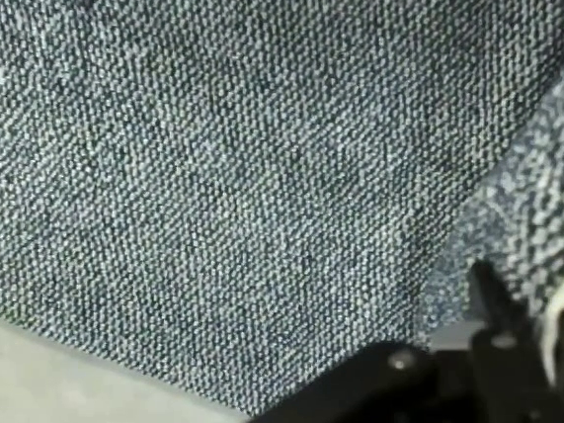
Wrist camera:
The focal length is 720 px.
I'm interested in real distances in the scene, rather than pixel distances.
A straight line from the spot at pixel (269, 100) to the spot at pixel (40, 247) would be 12 centimeters long.
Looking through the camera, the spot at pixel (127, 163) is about 30 centimeters away.
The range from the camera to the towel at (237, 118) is 29 centimeters.
